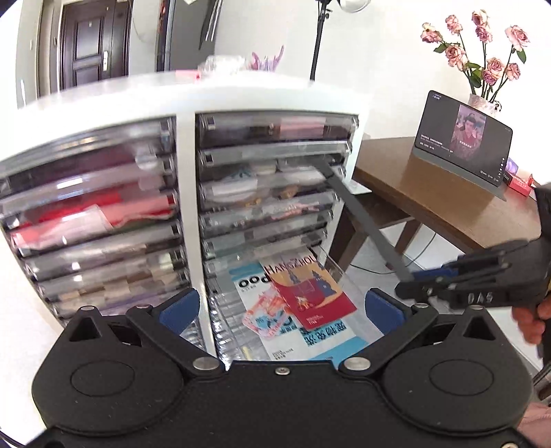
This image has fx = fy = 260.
- In this picture, how far from the camera is the spot at (370, 34)? Report lengths in metres.
- about 1.006 meters
- What is the distance between the camera and the spot at (374, 54)? Report lengths in metres.
- about 1.047 meters
- Distance to the spot at (211, 15) exceeds distance to the spot at (323, 160) by how much? Report lengths in metres.
- about 1.521 meters
